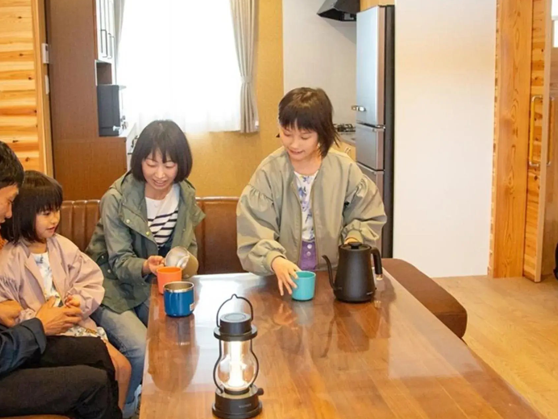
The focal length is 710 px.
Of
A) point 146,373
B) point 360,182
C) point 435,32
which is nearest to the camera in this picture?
point 146,373

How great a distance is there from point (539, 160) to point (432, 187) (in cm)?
69

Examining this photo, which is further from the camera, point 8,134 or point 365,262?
point 8,134

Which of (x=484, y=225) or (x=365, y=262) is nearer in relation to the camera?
(x=365, y=262)

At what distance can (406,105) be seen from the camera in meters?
4.85

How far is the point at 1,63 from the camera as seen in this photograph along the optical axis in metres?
4.15

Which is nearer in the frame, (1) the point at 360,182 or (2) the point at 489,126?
(1) the point at 360,182

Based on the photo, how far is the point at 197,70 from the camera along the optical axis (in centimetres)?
699

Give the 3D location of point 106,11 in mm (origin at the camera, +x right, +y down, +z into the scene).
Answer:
(-1317, -1510, 5287)

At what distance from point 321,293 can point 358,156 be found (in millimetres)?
3487

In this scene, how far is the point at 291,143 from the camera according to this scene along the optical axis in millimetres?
2401

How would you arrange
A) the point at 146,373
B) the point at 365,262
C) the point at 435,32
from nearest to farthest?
the point at 146,373, the point at 365,262, the point at 435,32

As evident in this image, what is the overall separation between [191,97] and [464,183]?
313cm

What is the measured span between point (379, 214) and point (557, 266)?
104 inches

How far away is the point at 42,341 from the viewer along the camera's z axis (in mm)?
2034

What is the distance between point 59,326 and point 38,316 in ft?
0.24

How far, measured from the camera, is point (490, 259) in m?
4.97

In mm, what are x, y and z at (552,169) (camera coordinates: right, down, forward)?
(1820, -269, 4893)

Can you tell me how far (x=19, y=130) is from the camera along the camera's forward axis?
4.23 metres

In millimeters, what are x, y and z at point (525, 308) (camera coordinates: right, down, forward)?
(1432, 575, 4284)

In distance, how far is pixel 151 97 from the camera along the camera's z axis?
697 centimetres

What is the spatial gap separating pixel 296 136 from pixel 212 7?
493 centimetres

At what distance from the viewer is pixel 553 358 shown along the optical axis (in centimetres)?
355
